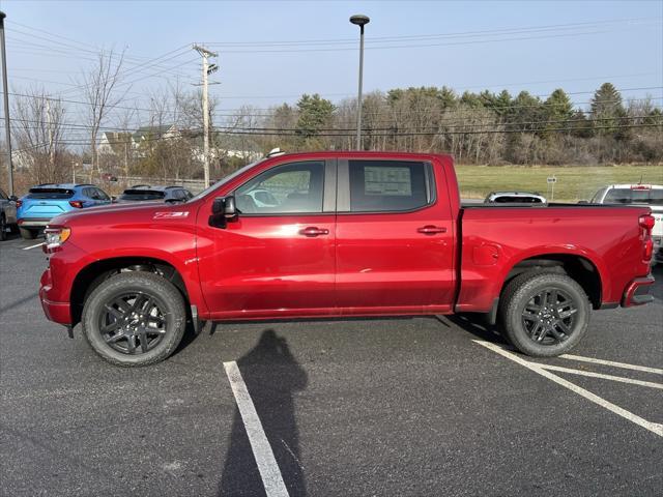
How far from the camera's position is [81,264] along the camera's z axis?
4.02 meters

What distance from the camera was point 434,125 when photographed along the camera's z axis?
62406 mm

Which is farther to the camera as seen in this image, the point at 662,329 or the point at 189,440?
the point at 662,329

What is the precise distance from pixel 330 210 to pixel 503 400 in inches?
82.0

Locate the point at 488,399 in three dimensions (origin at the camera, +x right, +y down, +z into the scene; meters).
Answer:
(1.21, 1.16, 3.68)

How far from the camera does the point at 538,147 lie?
77.8m

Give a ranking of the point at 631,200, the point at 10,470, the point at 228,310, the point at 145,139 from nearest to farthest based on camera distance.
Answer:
the point at 10,470, the point at 228,310, the point at 631,200, the point at 145,139

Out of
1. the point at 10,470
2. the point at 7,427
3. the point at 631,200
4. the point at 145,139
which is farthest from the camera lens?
the point at 145,139

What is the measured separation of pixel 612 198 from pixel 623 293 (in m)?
6.94

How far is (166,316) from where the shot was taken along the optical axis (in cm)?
420

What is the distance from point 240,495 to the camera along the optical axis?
2.53 meters

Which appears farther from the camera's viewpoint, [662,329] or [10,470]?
[662,329]

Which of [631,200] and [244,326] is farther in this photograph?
[631,200]

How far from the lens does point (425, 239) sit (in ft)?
14.0

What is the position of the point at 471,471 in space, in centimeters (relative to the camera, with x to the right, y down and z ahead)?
(81, 129, 276)

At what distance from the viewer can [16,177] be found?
25.2m

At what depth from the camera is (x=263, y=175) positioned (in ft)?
14.0

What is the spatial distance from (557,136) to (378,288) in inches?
3267

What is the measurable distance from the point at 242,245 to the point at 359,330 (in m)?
1.84

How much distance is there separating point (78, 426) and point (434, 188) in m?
3.40

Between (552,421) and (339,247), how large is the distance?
6.88 feet

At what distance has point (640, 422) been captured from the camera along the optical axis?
3332 mm

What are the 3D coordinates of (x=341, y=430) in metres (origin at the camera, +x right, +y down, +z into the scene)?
(0.07, 1.22, 3.21)
